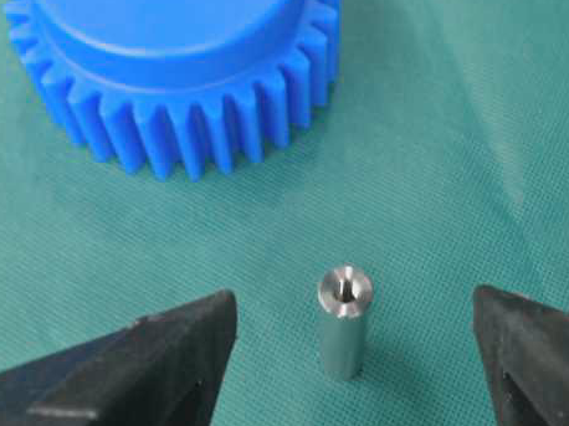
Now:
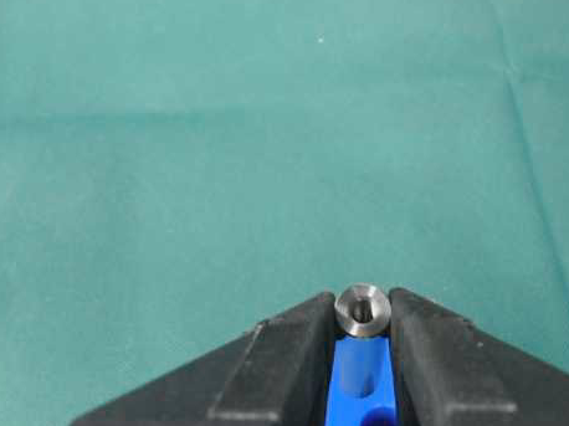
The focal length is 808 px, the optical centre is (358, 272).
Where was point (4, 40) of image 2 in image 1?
out of view
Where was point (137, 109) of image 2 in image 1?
out of view
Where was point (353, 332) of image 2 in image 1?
moved
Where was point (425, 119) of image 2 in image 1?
out of view
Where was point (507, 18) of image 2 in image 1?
out of view
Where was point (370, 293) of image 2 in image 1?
moved
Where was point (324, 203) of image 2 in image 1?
out of view
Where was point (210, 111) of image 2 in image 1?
out of view
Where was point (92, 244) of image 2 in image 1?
out of view
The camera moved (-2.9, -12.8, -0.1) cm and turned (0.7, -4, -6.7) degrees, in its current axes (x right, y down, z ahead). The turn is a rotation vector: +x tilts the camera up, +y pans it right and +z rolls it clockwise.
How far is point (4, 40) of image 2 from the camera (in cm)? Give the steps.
In image 1: out of view, so can't triangulate
Depth ≈ 30.3 cm
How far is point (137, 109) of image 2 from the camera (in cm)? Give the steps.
In image 1: out of view, so can't triangulate
Depth ≈ 29.3 cm
